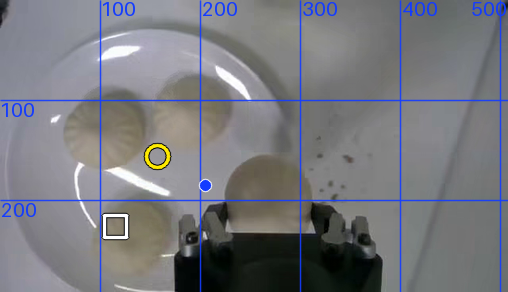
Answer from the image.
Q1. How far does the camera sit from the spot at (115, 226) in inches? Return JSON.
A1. {"value_in": 12.7}

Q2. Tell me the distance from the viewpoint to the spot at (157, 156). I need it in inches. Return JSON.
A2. {"value_in": 13.5}

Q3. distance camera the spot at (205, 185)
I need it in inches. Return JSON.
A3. {"value_in": 13.9}

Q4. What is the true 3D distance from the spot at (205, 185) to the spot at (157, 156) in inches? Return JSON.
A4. {"value_in": 2.9}

